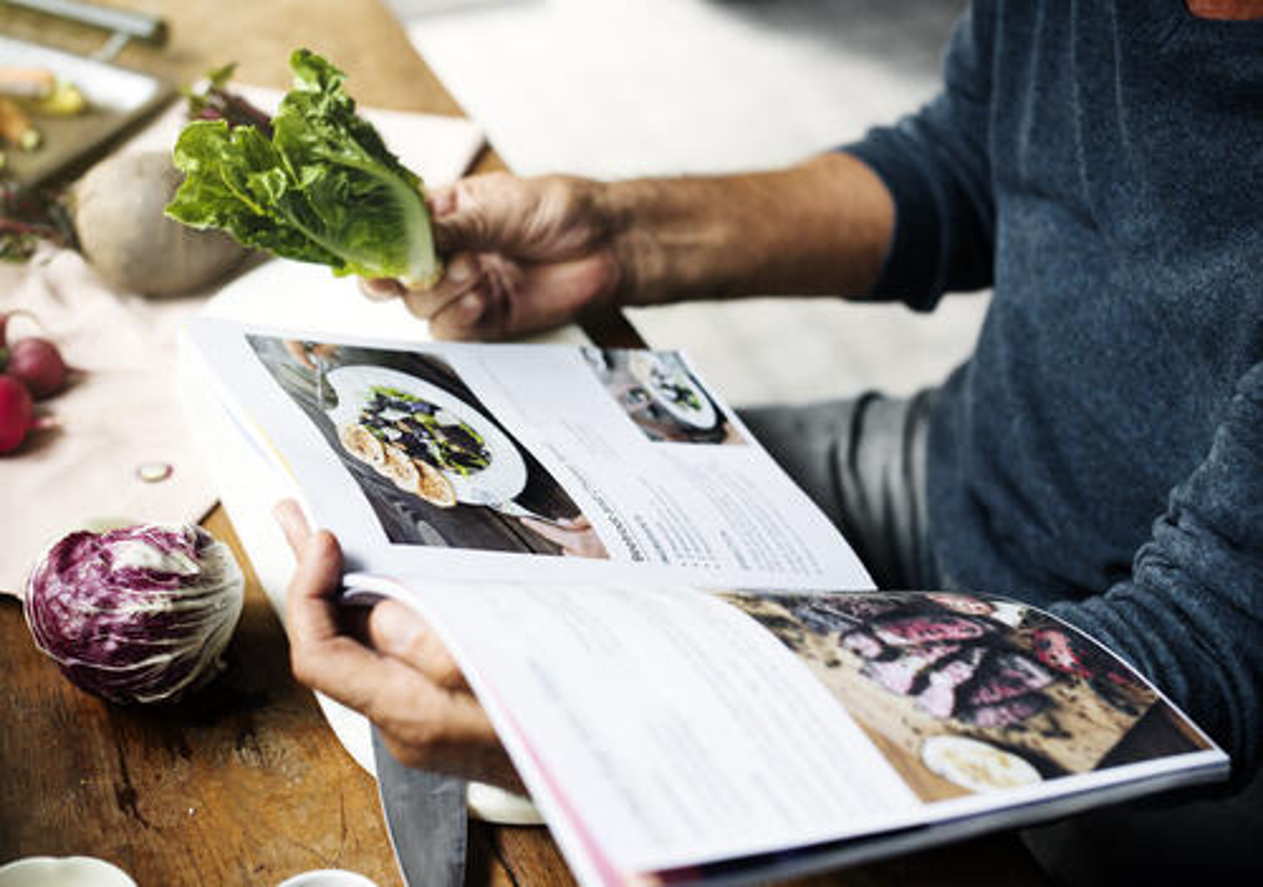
* **the sweater cuff at (908,226) z distance from camera:** 105 centimetres
* **3D dist the magazine page at (521,461) to the sweater cuff at (908,226):** 37 centimetres
* **the spot at (301,246) ↔ the leafy green lettuce at (309,185) distance:** 4 centimetres
* **depth of the leafy green lettuce at (309,185):** 82 centimetres
* **the spot at (301,246) camera distance:** 85 centimetres
* **viewer distance to the magazine page at (521,461):** 79 centimetres
* **the spot at (1239,524) z-depth:** 75 centimetres
* **the spot at (1191,94) observed depth:** 84 centimetres
